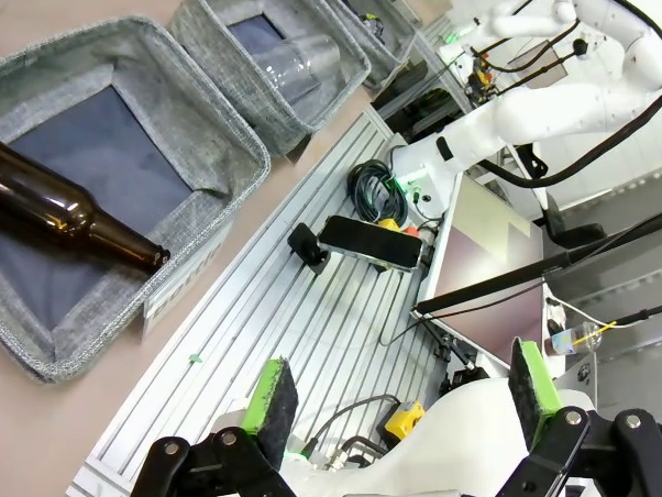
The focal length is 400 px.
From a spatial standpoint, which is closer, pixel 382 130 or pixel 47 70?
pixel 47 70

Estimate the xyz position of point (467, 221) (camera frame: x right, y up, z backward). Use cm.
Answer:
(36.8, 7.3, -103.0)

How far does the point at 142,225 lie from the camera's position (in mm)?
344

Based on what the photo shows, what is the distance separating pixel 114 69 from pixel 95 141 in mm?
91

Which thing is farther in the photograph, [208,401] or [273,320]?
[273,320]

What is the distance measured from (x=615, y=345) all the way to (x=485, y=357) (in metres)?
2.532

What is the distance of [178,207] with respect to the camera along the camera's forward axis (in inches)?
14.76

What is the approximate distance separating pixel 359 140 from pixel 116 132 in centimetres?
66.8

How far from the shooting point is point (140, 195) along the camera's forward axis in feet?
1.153

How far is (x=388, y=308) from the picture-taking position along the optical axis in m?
0.808

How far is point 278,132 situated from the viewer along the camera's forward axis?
42.9 centimetres

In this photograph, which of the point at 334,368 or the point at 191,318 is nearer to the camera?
the point at 191,318

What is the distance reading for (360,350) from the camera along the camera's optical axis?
70.6cm

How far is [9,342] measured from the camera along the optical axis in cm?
18.0

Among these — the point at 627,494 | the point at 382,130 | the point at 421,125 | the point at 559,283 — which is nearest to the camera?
the point at 627,494

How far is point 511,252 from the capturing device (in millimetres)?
1063

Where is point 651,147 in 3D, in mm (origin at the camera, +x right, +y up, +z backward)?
(2667, 849, -2475)

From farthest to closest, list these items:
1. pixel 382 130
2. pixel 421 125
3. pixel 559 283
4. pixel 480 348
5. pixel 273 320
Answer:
1. pixel 559 283
2. pixel 421 125
3. pixel 382 130
4. pixel 480 348
5. pixel 273 320

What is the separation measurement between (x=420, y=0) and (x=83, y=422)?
2.134 m

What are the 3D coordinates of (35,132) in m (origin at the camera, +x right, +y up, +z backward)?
(-0.272, 0.108, -0.286)

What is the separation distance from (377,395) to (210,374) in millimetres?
332

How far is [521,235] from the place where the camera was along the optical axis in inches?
44.68

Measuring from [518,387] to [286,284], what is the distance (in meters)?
0.534
